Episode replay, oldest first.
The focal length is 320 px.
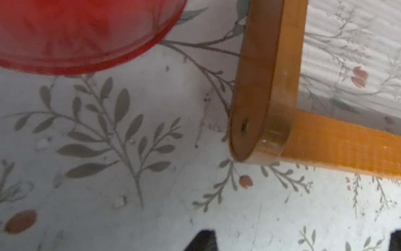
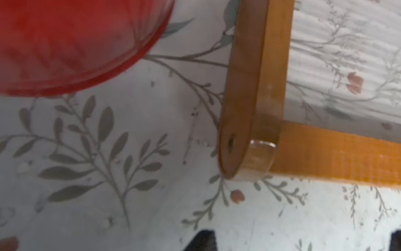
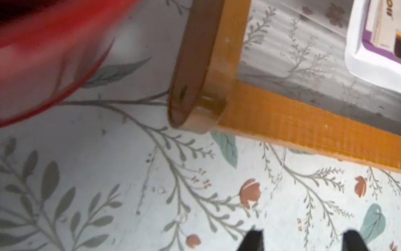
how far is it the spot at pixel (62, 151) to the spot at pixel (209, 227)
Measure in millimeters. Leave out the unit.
65

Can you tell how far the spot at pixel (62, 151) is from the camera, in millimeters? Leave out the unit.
137

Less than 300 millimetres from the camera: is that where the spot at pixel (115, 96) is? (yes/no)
Yes.

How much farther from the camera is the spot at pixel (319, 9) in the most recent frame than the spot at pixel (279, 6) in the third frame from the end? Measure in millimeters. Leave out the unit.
61

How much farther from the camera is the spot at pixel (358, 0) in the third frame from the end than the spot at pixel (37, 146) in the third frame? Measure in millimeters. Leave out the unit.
31

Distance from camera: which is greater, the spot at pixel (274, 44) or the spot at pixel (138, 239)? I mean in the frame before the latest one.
spot at pixel (138, 239)

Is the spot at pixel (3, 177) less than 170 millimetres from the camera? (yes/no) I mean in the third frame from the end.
Yes.

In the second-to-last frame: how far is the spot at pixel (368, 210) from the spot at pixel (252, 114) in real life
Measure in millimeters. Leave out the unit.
97

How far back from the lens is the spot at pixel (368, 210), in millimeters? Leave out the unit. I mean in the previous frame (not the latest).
159

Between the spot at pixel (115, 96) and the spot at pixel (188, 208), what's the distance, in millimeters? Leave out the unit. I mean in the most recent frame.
53

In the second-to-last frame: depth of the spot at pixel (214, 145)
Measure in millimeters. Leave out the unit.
145

